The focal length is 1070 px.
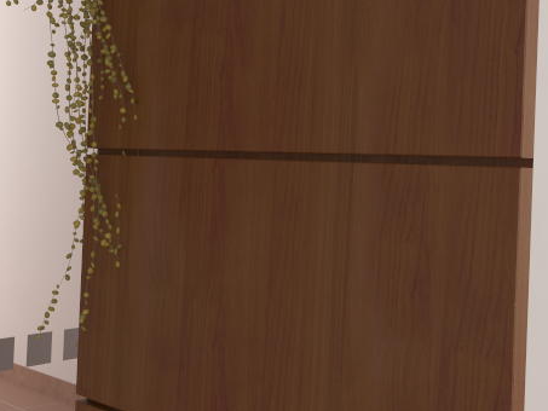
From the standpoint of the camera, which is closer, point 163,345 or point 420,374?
point 420,374

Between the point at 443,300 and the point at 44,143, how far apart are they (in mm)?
4724

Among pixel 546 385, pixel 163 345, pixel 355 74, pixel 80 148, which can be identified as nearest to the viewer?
pixel 546 385

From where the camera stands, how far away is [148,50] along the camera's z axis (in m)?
1.64

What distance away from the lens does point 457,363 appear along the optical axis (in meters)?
1.15

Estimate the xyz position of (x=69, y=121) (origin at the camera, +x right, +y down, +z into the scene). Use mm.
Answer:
(-1012, -422, 5457)

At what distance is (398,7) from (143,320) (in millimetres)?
670

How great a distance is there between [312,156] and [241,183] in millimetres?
130

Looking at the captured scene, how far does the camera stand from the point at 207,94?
152 centimetres

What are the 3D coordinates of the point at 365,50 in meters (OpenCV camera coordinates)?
(0.11, -0.18, 1.26)

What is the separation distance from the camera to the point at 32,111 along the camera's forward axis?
578 centimetres

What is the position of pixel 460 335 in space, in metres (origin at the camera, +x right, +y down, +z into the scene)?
(0.20, 0.14, 1.14)

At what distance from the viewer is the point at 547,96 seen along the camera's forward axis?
1102mm

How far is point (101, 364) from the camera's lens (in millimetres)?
1736

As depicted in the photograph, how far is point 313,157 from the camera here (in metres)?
1.37

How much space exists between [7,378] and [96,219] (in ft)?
14.7

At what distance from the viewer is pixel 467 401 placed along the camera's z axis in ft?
3.73

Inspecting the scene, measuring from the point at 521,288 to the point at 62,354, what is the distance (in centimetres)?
462

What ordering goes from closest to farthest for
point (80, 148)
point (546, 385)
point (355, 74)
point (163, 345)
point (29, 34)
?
point (546, 385), point (355, 74), point (163, 345), point (80, 148), point (29, 34)

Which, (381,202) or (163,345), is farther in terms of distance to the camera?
(163,345)

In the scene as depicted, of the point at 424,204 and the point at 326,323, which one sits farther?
the point at 326,323

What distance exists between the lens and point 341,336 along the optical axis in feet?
4.25

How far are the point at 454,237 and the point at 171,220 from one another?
0.55 meters
